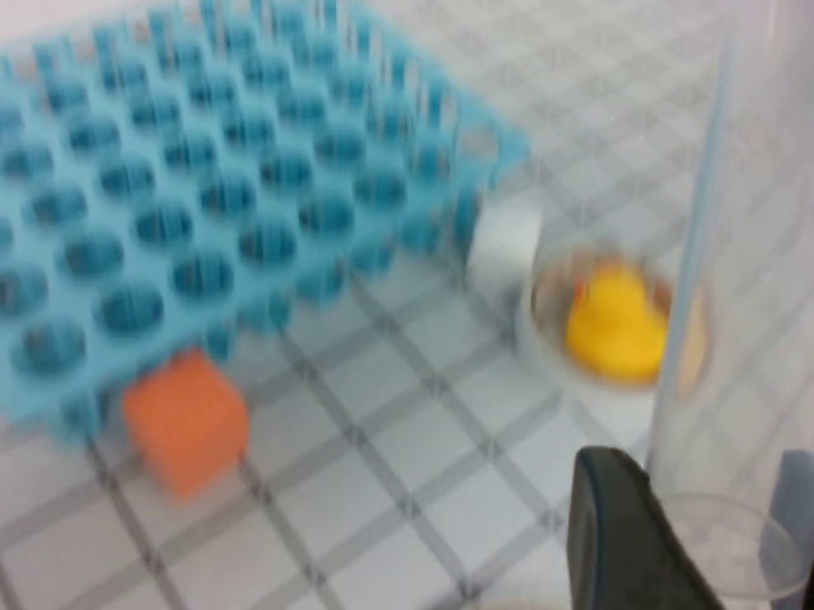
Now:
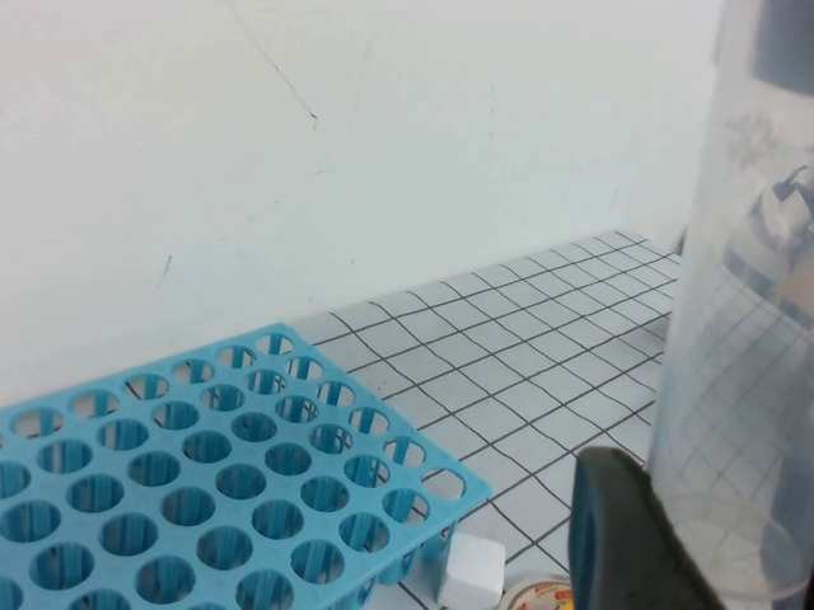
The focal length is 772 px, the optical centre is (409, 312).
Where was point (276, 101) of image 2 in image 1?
out of view
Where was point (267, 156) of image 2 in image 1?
out of view
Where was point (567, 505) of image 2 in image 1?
[627, 174]
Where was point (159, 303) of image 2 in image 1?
out of view
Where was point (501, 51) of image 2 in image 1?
out of view
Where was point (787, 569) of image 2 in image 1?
on the gripper
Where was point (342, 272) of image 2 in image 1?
out of view
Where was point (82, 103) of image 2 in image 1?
out of view
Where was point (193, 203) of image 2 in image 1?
out of view
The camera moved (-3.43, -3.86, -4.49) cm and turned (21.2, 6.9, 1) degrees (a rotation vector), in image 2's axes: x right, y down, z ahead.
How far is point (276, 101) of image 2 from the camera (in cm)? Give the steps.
Same point in image 1: out of view, so can't triangulate
Depth by eye: about 52.6 cm
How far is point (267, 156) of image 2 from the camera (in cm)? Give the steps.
Same point in image 1: out of view, so can't triangulate
Depth by eye: about 54.6 cm
